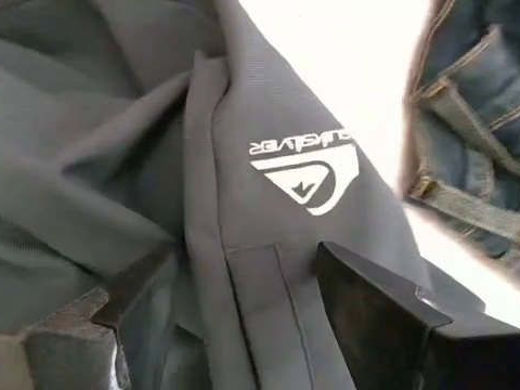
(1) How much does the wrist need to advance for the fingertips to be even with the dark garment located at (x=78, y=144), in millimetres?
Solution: 19 mm
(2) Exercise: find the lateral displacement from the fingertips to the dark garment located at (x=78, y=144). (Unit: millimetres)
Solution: Left 56 mm
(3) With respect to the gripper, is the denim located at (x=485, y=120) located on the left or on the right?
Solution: Right
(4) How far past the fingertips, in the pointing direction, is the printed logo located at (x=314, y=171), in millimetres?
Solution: 10 mm
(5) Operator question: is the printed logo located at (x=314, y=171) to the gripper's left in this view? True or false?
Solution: False
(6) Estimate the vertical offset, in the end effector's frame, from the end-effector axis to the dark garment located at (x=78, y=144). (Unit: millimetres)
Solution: Up 32 mm
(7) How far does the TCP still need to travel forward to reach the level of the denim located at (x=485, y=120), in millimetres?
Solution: 95 mm
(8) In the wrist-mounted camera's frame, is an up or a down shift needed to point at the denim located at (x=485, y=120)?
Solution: Up
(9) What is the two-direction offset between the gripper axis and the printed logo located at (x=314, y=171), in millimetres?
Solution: Right 21 mm / up 26 mm
